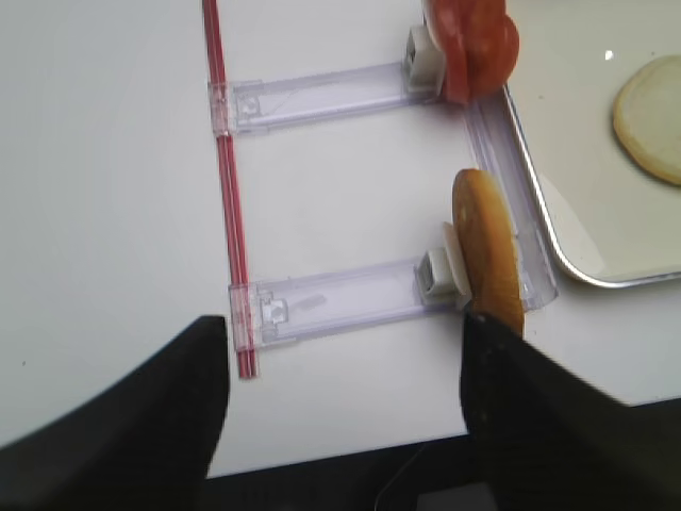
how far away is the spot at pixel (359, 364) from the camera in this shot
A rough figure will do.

0.30 metres

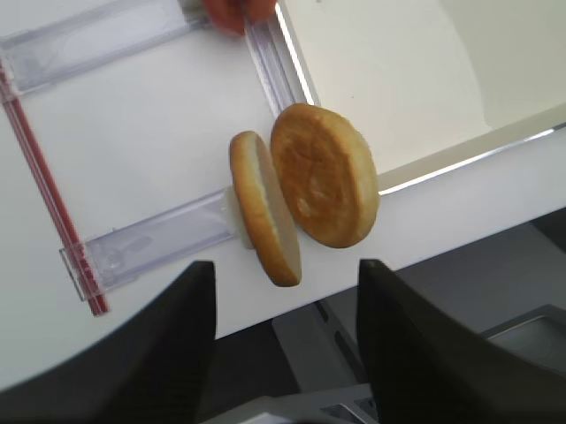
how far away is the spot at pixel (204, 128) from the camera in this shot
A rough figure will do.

0.30 metres

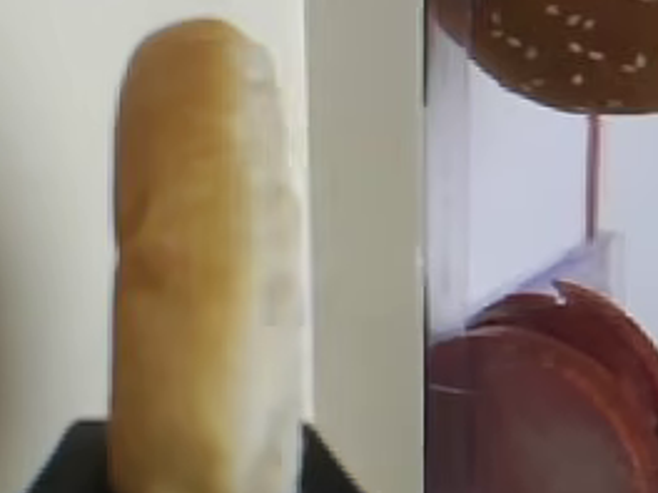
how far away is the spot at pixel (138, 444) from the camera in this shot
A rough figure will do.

0.10 metres

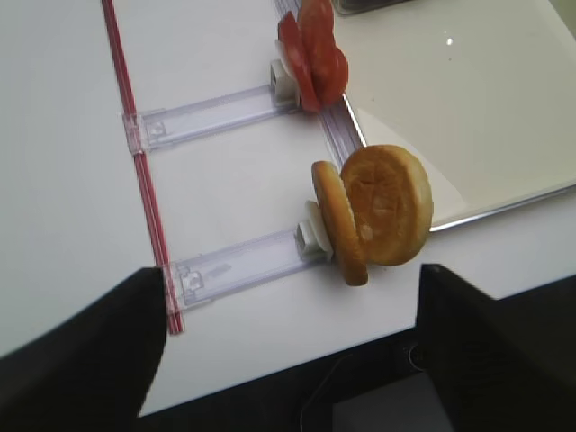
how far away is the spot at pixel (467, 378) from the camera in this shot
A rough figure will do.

0.09 metres

